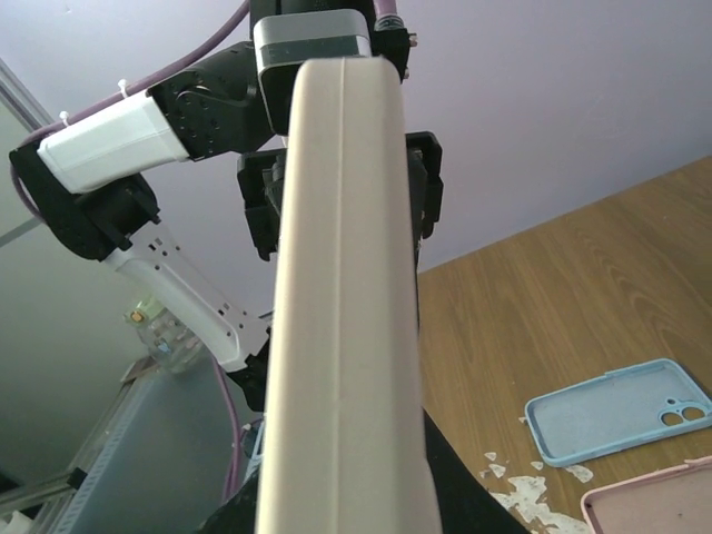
1. Is the spot at (654, 168) less than 0.33m from the camera? (yes/no)
no
2. In the actual world, the spot at (40, 511) is how far from the spot at (551, 57) in m? Tell me briefly.
About 1.112m, straight-line.
3. Judging from the image, how far is the spot at (521, 466) from the spot at (654, 168) in m? Tell me briefly.
Looks like 0.567m.
4. Report the point-to-point distance between the spot at (671, 132) and the spot at (516, 131). Report lengths in m. Tell me briefly.
~0.243m
5. How far is the spot at (40, 511) from me, looking through this camera in m? Tell me briefly.
Looks like 0.746m.
6. i need the depth for the spot at (516, 131)
Report lengths in m. Answer in a sentence.
The camera is 0.690m from the spot at (516, 131).
